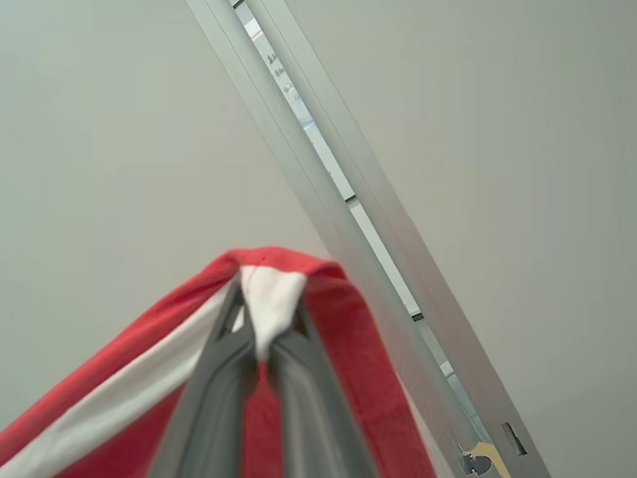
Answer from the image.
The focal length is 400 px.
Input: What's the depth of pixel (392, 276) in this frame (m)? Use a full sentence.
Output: The distance from the camera to pixel (392, 276) is 0.376 m.
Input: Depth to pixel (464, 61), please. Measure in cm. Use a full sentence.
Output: From where the picture was taken, pixel (464, 61) is about 35.0 cm away.
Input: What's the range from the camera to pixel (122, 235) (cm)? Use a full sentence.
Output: Pixel (122, 235) appears at a camera distance of 43.3 cm.
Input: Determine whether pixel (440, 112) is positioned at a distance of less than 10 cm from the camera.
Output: No.
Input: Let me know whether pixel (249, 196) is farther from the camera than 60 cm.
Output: No.
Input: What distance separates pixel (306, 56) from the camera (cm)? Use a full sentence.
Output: From the lens, pixel (306, 56) is about 37.5 cm away.
